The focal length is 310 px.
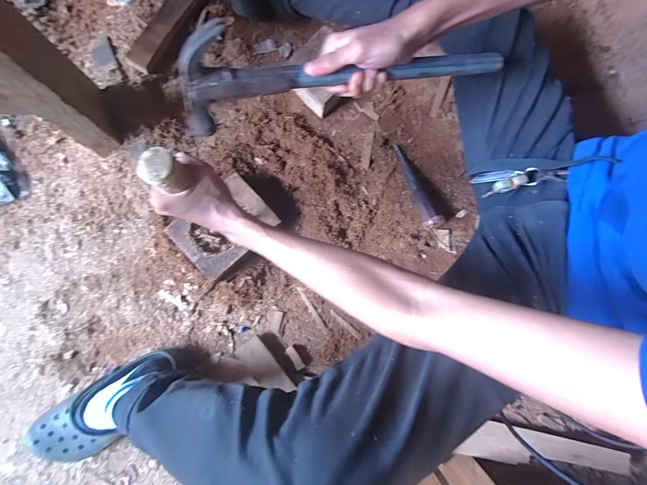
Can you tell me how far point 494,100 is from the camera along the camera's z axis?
475 mm

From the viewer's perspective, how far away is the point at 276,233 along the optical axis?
35.4 cm

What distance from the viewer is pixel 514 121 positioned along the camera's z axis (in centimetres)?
46.4

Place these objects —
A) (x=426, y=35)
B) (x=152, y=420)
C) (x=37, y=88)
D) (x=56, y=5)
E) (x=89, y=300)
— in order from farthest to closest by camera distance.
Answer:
(x=56, y=5) > (x=89, y=300) > (x=37, y=88) > (x=152, y=420) > (x=426, y=35)

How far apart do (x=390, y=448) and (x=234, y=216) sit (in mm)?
288

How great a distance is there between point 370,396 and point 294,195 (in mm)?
475

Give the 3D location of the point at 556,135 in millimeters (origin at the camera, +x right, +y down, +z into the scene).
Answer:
(338, -156, 444)

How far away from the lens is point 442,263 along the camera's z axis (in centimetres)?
63.7

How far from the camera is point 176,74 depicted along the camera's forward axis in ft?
2.26

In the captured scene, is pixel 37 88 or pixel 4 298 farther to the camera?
pixel 4 298

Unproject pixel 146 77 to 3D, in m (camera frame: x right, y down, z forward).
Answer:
(-0.384, -0.359, 0.666)

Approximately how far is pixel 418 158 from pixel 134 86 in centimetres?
63.6

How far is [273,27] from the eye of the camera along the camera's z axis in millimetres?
690

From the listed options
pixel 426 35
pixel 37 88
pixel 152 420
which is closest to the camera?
pixel 426 35

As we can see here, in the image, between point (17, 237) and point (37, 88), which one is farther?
point (17, 237)

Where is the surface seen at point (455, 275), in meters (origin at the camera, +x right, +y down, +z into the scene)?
(0.189, 0.048, 0.438)

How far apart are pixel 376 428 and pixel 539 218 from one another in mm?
327

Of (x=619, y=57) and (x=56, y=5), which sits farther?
(x=56, y=5)

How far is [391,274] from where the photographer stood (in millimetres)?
311

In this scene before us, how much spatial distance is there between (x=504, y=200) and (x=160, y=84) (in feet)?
2.38

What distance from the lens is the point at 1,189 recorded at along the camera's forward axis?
25.61 inches

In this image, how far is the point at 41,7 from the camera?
75.7 cm

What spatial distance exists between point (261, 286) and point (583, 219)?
522mm
